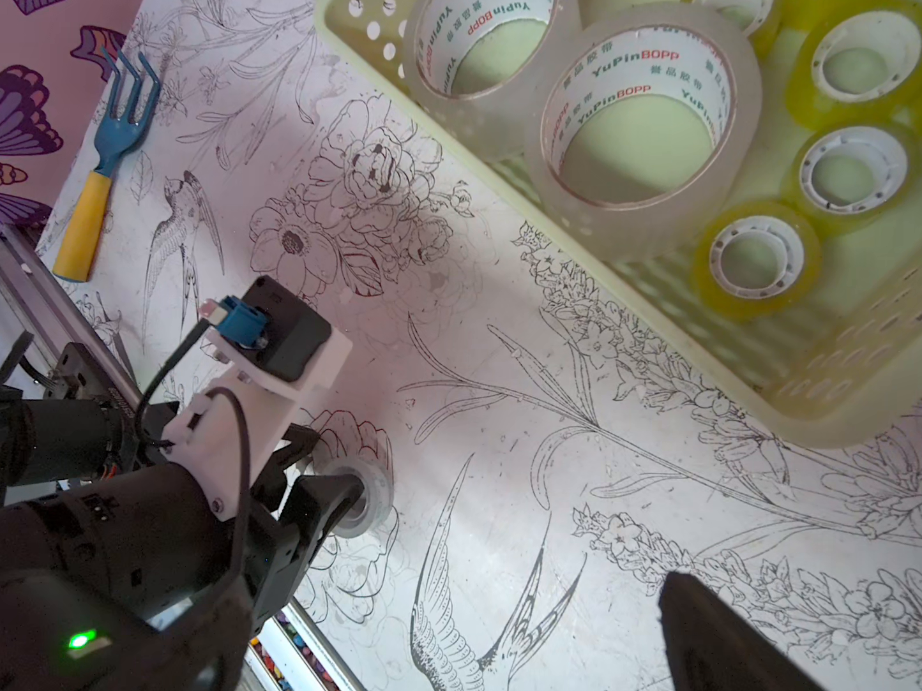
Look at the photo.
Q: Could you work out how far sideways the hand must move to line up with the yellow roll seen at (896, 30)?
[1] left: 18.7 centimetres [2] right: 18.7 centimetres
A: 2
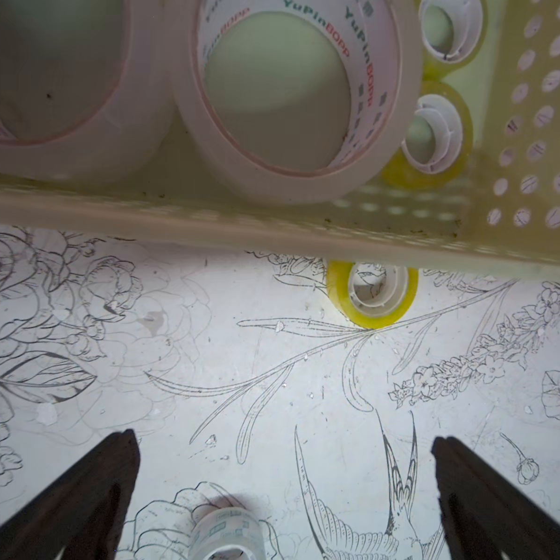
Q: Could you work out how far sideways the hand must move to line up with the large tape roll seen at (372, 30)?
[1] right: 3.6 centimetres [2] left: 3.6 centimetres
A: 1
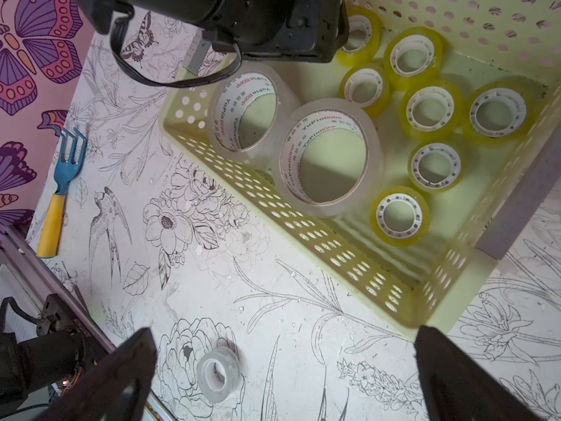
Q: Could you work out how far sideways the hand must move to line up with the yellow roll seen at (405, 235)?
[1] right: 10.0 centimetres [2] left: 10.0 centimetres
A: 1
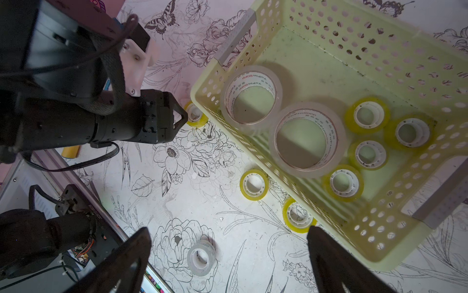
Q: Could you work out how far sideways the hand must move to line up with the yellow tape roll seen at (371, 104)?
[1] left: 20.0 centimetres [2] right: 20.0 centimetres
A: 2
